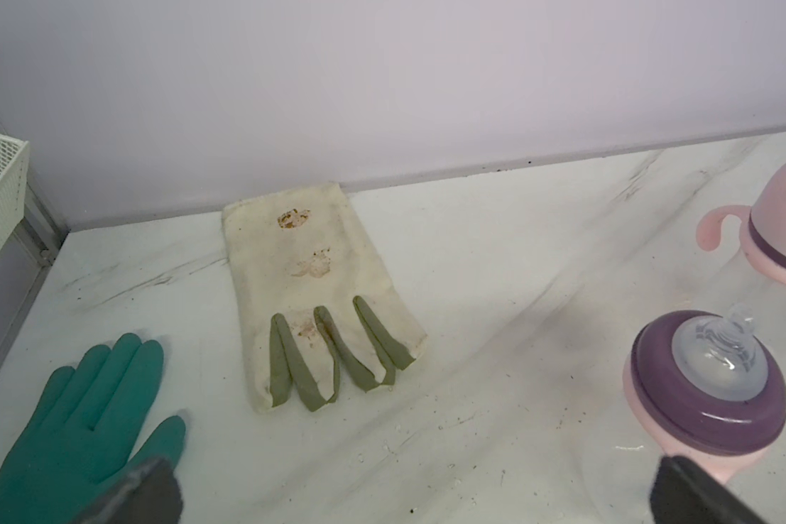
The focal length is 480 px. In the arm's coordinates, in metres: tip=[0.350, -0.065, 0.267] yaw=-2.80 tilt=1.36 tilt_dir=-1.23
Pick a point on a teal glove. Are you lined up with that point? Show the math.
Teal glove: pixel (70, 443)
Spot straight below the gripper: below the image
Gap right in the image ≈ -0.253 m
Gap up in the image ≈ 0.124 m
Image right, in the arm's axes = (cos(yaw), sin(yaw)) = (cos(-2.80), sin(-2.80)) = (-0.942, -0.335)
Image up, in the arm's axes = (-sin(yaw), cos(yaw)) = (0.335, -0.942)
Move = gap right * image right + gap up * image up = -0.253 * (-0.942, -0.335) + 0.124 * (0.335, -0.942) = (0.280, -0.032) m
Target = tip + move = (0.350, -0.065) + (0.280, -0.032) = (0.630, -0.097) m
Distance to move = sqrt(0.280^2 + (-0.032)^2) = 0.282 m
Lined up (within 0.02 m)? 0.282 >= 0.02, so no
